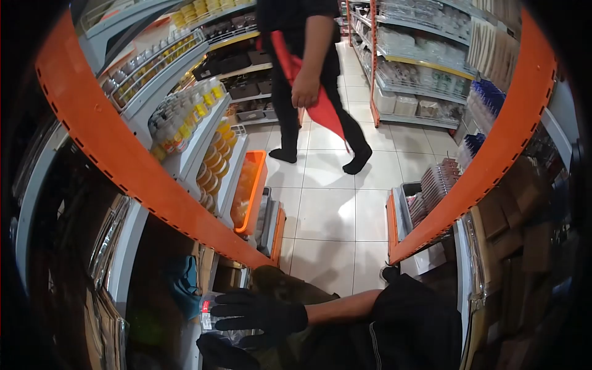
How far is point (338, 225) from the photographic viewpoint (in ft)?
4.082

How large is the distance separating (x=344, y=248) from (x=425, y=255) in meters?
0.550

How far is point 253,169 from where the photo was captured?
884 millimetres

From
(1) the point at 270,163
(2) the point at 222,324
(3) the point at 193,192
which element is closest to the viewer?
(2) the point at 222,324

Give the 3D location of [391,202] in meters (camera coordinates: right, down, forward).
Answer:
(0.608, 0.098, 1.099)

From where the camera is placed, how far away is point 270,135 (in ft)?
6.189

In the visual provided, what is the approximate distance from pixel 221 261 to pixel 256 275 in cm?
17.8

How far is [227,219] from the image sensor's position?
613 mm

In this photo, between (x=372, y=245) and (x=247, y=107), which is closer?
(x=372, y=245)

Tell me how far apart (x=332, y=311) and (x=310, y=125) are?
5.679ft

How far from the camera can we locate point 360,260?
3.495 ft

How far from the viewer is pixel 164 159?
1.422 feet

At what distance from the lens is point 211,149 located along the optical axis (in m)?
0.570

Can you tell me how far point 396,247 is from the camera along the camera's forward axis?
924 mm

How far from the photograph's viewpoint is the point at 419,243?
2.087 feet

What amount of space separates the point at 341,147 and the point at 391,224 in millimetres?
824

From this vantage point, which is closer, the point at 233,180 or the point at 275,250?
the point at 233,180

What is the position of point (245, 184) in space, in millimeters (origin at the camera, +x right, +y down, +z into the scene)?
(-224, -12, 821)

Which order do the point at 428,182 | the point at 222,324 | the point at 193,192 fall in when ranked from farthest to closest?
the point at 428,182
the point at 193,192
the point at 222,324

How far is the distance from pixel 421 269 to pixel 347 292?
495mm

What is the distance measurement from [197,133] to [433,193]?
0.846 m

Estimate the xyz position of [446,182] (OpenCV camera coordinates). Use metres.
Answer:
(0.586, -0.020, 0.565)

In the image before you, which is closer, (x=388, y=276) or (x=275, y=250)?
(x=388, y=276)
